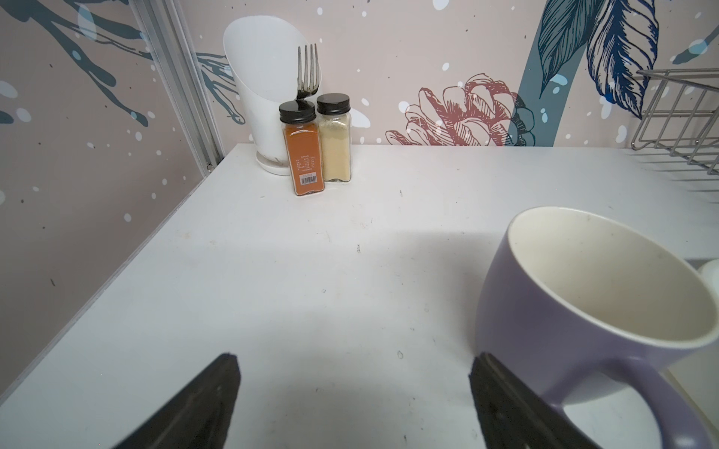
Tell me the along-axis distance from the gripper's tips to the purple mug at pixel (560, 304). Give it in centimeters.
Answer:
About 1.7 centimeters, forward only.
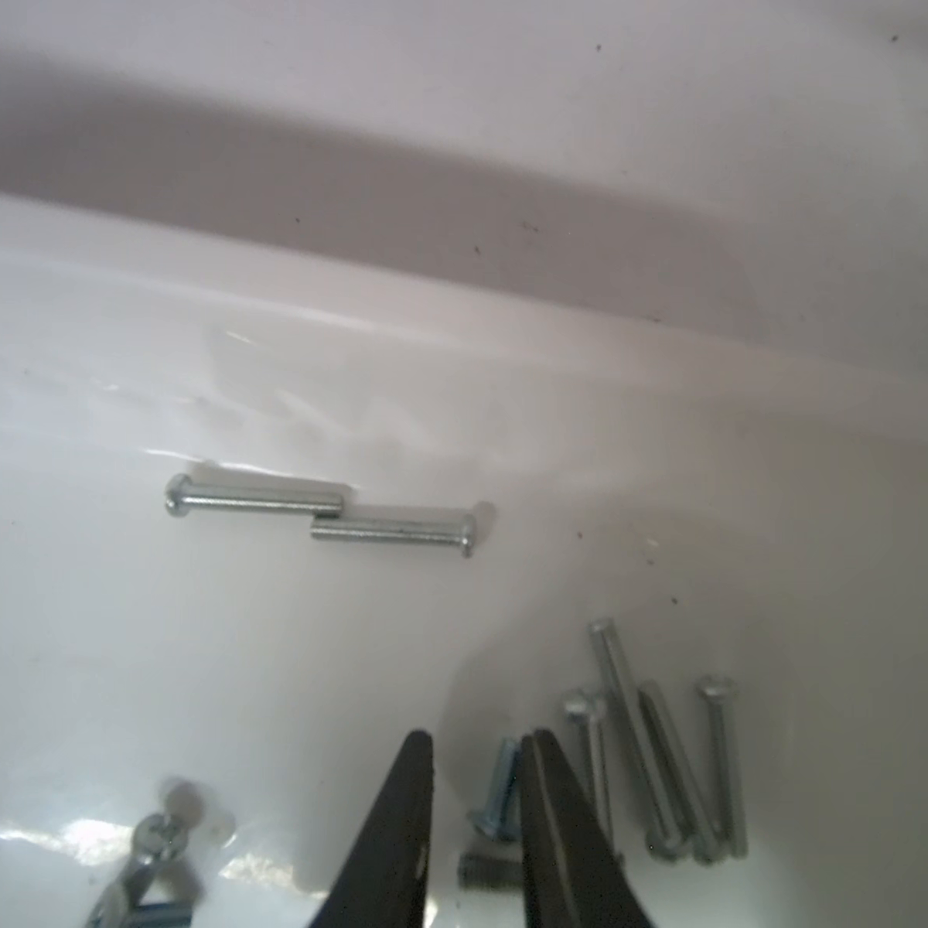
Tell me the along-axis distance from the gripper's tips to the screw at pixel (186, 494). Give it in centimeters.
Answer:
About 2.7 centimeters, forward only.
